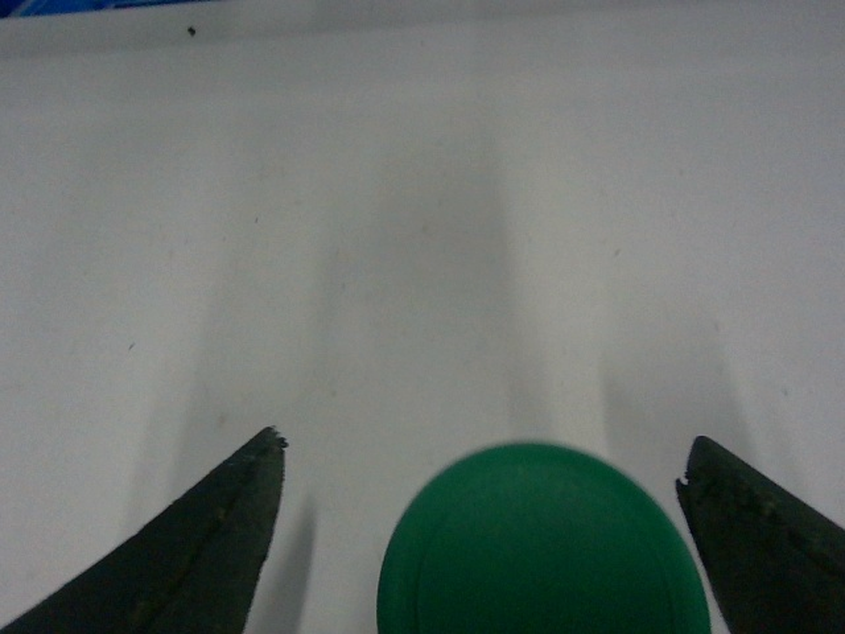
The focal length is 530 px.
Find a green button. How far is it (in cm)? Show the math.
Location: (530, 538)
Edges: (391, 538), (681, 538)
Span in pixels = 681 - 391 = 290 px
Real span ~ 4.1 cm
Distance from the camera = focal length * real span / span in pixels = 530 * 4.1 / 290 = 7.5 cm
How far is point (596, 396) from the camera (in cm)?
15.1
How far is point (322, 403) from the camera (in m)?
0.157
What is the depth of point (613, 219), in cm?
18.0
